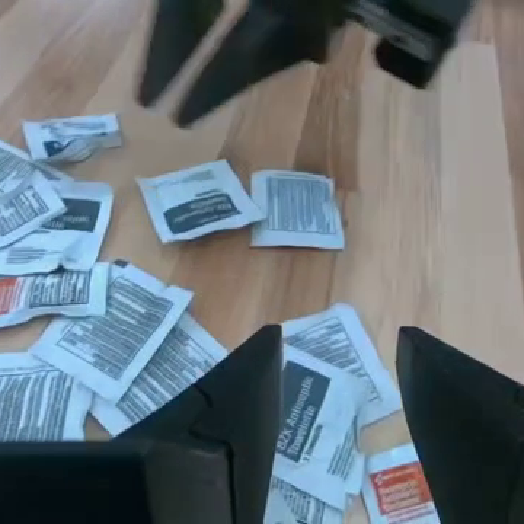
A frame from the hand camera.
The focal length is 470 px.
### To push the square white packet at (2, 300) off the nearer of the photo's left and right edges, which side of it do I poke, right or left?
Right.

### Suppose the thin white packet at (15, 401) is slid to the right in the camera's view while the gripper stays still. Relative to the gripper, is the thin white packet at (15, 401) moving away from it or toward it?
Toward it.

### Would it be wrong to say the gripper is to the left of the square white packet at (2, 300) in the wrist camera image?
Yes.

